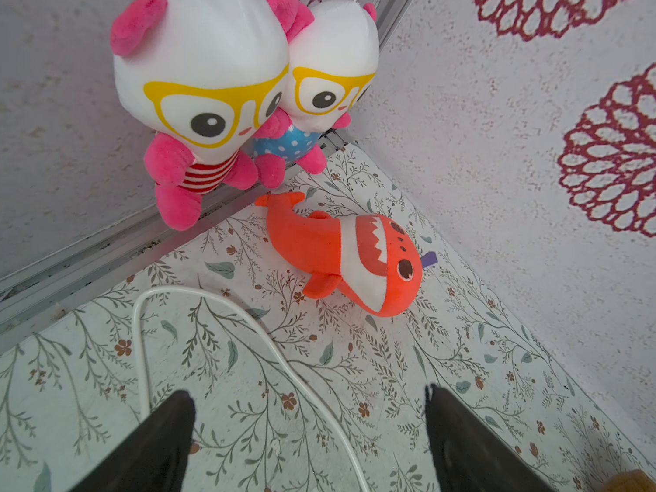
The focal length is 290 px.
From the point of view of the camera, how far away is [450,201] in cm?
51.3

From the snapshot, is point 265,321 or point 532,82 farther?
point 532,82

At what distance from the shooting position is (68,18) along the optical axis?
165mm

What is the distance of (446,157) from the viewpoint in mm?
478

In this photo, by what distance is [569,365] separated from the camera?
1.761 feet

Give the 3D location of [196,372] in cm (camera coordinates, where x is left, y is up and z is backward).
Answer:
(12.2, -10.8, -26.8)

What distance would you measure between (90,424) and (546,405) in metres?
0.567

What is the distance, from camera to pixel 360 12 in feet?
0.797

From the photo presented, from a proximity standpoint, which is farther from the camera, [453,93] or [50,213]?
[453,93]

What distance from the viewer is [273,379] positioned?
296 mm

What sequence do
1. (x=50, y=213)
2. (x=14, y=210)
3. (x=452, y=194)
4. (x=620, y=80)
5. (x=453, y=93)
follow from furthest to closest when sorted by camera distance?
1. (x=452, y=194)
2. (x=453, y=93)
3. (x=620, y=80)
4. (x=50, y=213)
5. (x=14, y=210)

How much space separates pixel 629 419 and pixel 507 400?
30.0 centimetres

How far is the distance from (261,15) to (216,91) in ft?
0.170

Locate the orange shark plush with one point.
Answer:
(345, 259)

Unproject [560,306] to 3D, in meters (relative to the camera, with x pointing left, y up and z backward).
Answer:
(-0.386, -0.094, -0.504)

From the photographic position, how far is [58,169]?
23.2 cm

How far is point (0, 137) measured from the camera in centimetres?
18.5

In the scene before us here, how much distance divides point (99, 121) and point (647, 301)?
2.257 ft
